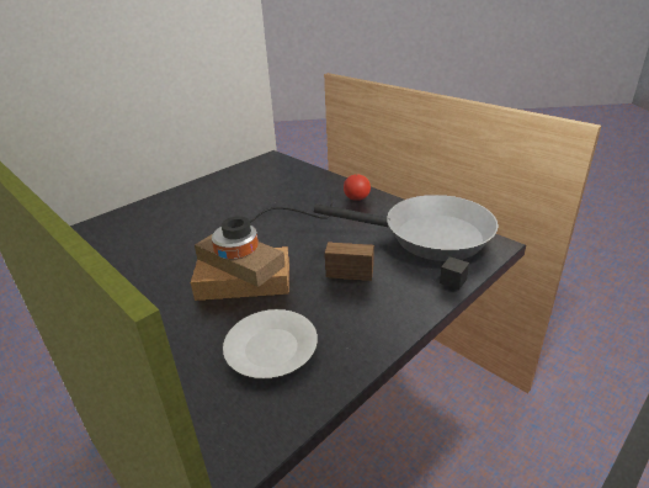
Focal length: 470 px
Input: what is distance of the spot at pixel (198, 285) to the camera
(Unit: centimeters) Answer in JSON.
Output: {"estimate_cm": 88.8}
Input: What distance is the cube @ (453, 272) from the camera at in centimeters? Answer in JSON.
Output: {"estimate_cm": 88.6}
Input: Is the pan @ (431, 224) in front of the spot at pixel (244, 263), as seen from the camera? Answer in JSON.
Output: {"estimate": false}
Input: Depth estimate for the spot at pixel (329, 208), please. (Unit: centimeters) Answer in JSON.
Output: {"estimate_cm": 105.3}
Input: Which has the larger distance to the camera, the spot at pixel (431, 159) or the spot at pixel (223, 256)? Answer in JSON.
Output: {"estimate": "spot at pixel (431, 159)"}
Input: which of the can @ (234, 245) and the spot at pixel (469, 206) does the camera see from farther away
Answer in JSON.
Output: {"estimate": "spot at pixel (469, 206)"}
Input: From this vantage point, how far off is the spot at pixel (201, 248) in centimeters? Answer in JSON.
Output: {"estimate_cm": 91.6}
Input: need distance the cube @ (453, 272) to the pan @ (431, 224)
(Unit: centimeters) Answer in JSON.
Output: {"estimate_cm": 23.3}
